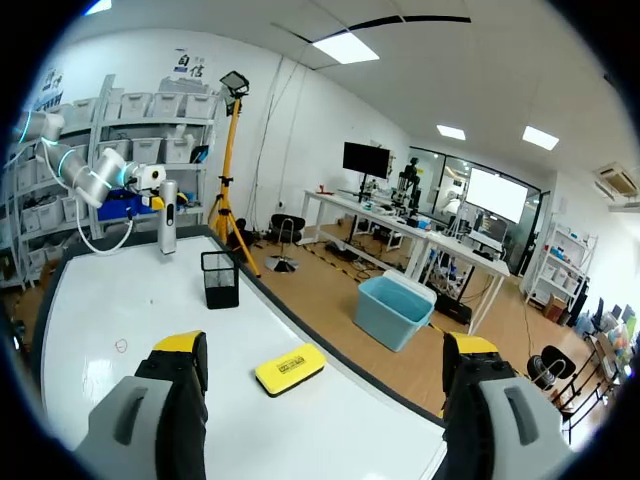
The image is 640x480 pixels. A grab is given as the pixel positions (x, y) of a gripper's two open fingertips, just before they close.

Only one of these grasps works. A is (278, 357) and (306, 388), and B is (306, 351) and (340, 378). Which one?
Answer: A

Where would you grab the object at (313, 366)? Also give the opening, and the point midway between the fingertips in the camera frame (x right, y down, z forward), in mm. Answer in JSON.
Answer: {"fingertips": [[282, 351], [321, 384]], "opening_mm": 89, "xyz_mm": [-39, 197, 295]}

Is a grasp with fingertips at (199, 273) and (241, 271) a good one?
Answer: Yes

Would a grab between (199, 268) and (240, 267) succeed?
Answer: Yes

